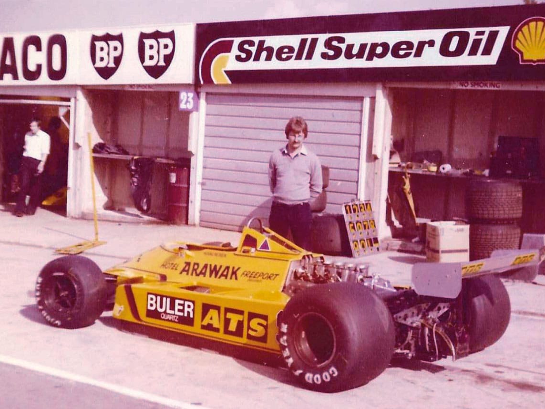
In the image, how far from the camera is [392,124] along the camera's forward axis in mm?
14248

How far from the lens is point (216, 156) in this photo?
15862mm

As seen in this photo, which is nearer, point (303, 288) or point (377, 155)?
point (303, 288)

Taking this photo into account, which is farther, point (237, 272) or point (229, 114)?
point (229, 114)

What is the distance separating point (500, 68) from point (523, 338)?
18.2 ft

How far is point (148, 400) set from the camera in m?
5.59

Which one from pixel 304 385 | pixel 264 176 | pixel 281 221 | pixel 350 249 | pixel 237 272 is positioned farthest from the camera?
pixel 264 176

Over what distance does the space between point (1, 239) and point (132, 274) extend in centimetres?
705

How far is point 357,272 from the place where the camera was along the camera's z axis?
691 cm

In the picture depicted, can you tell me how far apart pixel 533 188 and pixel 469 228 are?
233 centimetres

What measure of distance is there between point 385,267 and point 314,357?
623cm

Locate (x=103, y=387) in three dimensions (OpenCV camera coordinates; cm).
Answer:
(-121, 131, 584)

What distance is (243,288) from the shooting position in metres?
7.04

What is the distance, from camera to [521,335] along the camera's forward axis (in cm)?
824

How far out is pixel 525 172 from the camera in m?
13.1

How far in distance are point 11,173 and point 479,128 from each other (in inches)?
471

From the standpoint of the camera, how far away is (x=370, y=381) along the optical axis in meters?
6.05

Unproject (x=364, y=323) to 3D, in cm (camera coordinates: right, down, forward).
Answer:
(63, 81, 560)

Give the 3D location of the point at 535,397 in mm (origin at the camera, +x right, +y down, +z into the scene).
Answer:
(1958, 1433, 6053)

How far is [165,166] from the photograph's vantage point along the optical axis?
17.6 meters

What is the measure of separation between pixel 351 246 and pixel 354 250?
0.40 ft

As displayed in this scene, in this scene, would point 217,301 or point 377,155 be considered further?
point 377,155

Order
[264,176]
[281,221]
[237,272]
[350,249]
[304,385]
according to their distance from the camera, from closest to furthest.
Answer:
[304,385], [237,272], [281,221], [350,249], [264,176]
